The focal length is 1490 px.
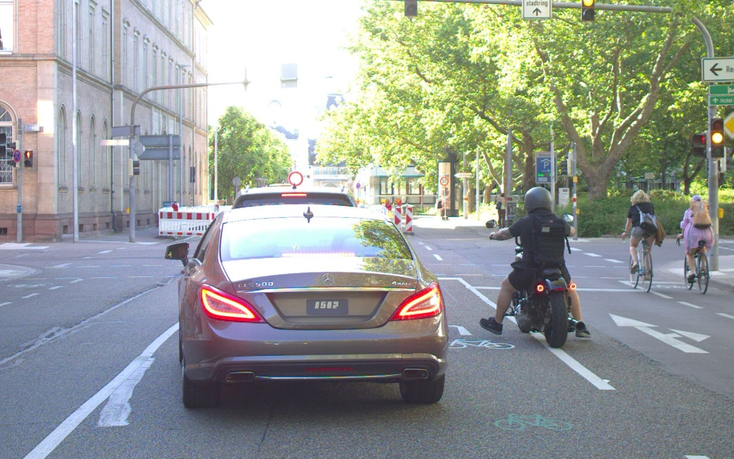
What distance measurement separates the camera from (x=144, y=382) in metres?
12.3

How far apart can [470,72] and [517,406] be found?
6069 centimetres

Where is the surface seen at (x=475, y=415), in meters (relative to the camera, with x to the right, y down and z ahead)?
(0.76, 1.29, 10.44)

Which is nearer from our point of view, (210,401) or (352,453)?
(352,453)

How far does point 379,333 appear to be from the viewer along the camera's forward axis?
973 cm

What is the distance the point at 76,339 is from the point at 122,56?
44902 mm

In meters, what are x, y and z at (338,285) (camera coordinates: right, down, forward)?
(-0.19, 0.36, 9.65)

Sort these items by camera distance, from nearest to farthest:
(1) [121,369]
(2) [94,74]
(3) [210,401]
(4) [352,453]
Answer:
(4) [352,453] → (3) [210,401] → (1) [121,369] → (2) [94,74]

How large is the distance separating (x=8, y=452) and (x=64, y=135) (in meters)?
40.2

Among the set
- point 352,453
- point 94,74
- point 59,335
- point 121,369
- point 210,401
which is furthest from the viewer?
point 94,74

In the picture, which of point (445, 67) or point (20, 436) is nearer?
point (20, 436)

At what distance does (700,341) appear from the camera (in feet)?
52.9

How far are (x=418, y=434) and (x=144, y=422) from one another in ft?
6.23

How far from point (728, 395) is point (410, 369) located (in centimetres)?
328

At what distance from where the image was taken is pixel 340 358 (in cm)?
957

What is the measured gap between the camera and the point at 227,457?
866cm

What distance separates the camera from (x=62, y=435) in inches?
377

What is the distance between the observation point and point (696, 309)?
21189 mm

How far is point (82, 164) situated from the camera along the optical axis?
51.0m

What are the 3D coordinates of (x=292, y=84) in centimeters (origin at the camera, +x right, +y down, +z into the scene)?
(-257, -498, 5160)

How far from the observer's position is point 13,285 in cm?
2675

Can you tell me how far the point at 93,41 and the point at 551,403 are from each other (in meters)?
44.7

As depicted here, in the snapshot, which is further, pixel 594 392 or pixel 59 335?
pixel 59 335
